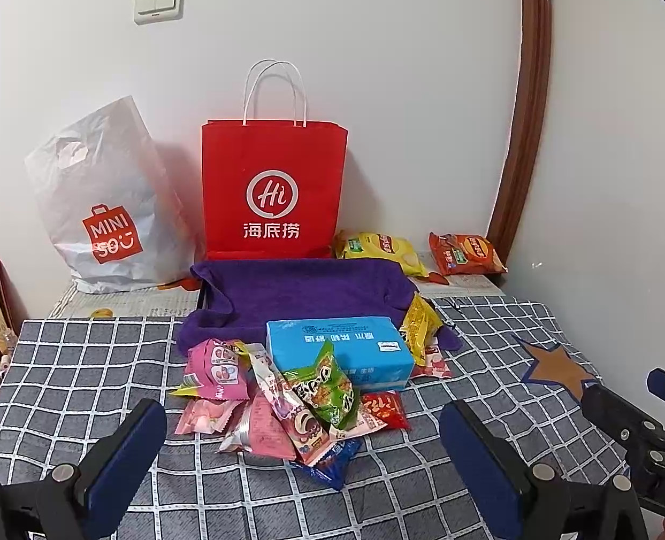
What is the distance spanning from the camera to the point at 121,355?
1.145 ft

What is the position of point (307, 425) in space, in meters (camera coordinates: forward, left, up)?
(0.265, 0.020, -0.136)

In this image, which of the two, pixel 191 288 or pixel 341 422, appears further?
pixel 191 288

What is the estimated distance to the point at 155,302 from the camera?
1.548 feet

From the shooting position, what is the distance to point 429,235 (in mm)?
775

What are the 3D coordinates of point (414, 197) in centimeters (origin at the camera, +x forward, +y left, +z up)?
(71.8, -18.6, 16.7)

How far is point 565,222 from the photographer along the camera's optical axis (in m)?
0.60

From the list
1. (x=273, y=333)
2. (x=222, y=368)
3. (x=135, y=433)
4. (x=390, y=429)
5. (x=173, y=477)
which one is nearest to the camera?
(x=135, y=433)

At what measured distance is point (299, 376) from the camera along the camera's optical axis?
0.29m

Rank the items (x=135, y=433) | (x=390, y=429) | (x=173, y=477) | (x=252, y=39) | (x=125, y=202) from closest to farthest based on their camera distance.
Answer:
1. (x=135, y=433)
2. (x=173, y=477)
3. (x=390, y=429)
4. (x=125, y=202)
5. (x=252, y=39)

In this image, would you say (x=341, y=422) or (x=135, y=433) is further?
(x=341, y=422)

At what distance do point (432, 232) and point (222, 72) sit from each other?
0.58 meters

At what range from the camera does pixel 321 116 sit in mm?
582

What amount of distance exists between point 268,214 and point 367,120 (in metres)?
0.28

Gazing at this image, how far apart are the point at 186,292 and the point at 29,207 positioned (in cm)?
44.6

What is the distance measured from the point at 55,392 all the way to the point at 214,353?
22.7 centimetres

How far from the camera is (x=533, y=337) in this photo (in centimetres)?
50.6

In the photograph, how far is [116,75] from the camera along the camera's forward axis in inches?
16.69

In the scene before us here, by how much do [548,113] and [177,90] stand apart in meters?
0.80

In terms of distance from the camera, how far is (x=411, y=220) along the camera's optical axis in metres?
0.74

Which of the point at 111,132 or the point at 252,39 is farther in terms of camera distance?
the point at 252,39

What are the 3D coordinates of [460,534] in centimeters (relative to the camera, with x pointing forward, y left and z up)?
(20.5, -12.3, -22.8)

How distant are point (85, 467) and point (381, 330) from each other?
34.9 centimetres
